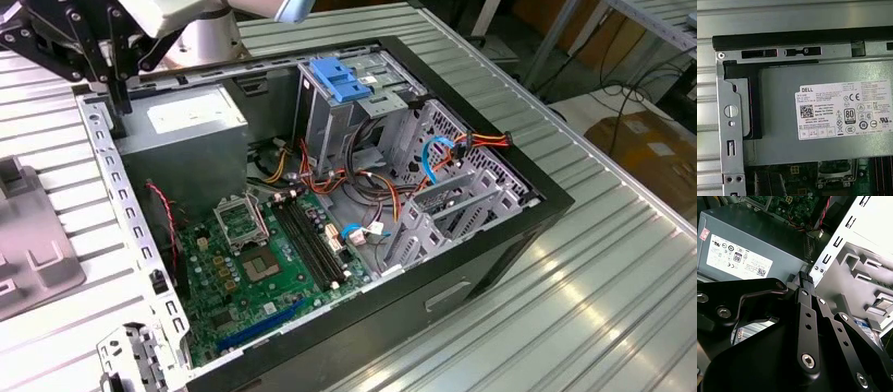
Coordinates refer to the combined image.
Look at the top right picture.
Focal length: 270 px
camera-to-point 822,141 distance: 224 millimeters
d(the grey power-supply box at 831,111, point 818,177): 167 millimeters
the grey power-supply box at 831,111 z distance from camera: 225 millimeters
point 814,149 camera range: 224 millimeters
